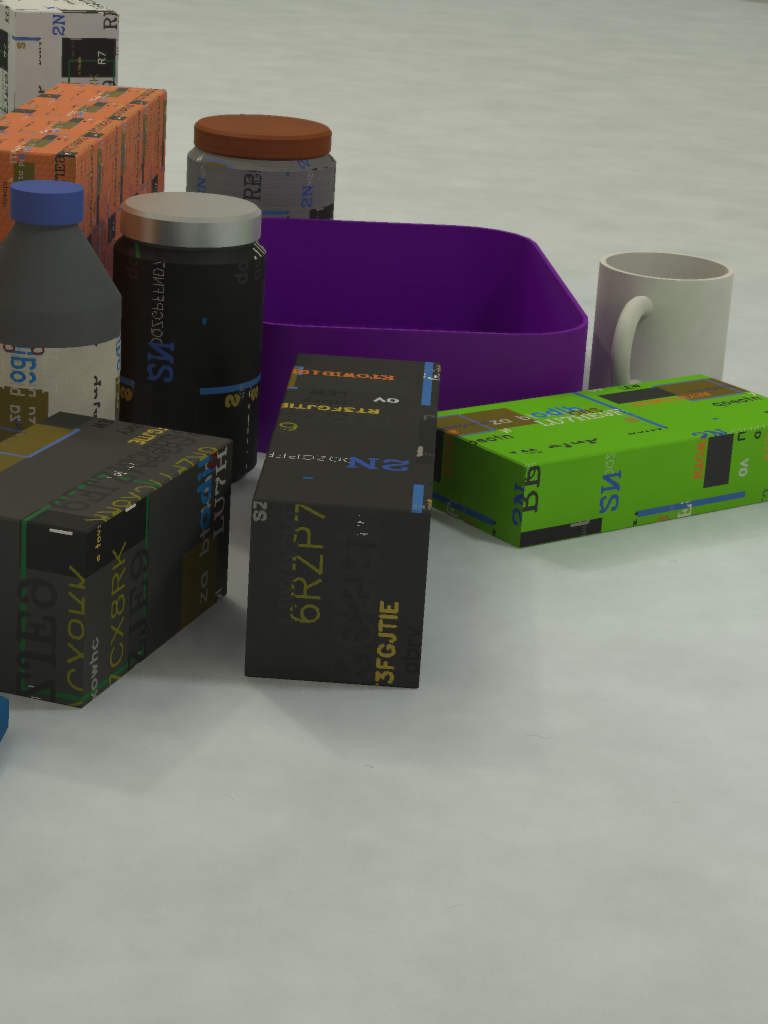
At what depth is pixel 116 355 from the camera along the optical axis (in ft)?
3.112

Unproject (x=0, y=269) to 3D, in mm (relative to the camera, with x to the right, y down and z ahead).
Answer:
(-156, -99, 928)

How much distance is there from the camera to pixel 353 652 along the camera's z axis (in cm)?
83.3

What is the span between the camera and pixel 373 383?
0.976 m

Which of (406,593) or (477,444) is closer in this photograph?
(406,593)

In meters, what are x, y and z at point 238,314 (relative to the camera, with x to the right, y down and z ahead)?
(-0.065, -0.089, 1.021)

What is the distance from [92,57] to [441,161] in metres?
0.649

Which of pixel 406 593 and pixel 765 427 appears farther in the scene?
pixel 765 427

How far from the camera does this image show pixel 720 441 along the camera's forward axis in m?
1.047

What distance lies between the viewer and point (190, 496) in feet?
2.833

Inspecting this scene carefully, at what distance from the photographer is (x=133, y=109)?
1.122 m

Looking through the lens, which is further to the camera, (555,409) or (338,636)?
(555,409)

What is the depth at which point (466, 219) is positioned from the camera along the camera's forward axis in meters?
1.697

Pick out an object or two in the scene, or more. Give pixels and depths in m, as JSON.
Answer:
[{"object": "box", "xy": [601, 459], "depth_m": 1.005}]

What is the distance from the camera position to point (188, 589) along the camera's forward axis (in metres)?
0.877

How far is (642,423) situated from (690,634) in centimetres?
17.3

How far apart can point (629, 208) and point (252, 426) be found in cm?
79.6

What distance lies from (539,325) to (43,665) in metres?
0.537
